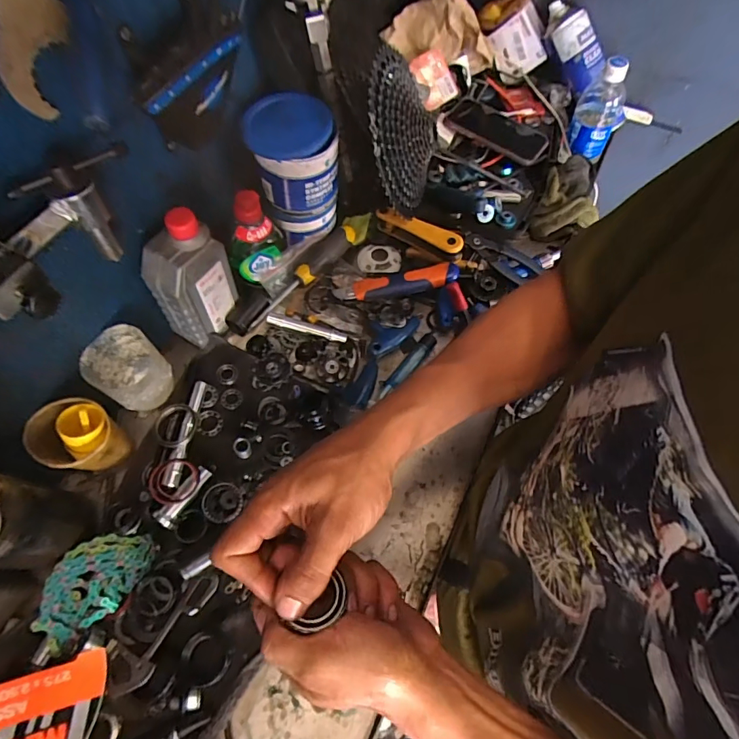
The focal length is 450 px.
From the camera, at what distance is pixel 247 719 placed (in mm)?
424

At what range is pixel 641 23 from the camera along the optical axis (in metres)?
0.675

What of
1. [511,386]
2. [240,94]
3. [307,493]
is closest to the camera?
[307,493]

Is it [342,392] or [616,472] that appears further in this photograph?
[342,392]

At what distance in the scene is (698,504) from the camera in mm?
197

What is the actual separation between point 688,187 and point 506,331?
14.4 centimetres

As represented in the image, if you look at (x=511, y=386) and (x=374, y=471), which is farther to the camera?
(x=511, y=386)

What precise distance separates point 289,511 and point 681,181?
0.311 m

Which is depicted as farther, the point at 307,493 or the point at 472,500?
the point at 472,500

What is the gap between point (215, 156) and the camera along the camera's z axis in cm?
50.2

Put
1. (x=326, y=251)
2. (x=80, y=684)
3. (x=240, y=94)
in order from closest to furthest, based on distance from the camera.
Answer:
1. (x=80, y=684)
2. (x=240, y=94)
3. (x=326, y=251)

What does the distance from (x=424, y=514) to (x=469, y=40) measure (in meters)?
0.707

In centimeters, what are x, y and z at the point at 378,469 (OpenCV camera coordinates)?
(0.6, 6.3, 28.2)

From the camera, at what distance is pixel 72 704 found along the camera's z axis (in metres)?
0.394

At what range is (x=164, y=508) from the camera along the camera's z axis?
472mm

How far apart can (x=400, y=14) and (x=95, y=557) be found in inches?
32.63

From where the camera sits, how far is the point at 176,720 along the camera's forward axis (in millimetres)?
410

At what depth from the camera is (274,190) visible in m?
0.547

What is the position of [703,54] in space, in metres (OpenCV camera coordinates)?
(0.529, -0.499, 0.712)

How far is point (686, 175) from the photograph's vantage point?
0.271 meters

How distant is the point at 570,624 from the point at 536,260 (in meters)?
0.481

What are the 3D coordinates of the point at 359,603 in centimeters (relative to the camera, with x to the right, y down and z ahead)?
(-0.7, 15.5, 29.8)

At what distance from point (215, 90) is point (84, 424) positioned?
13.66 inches
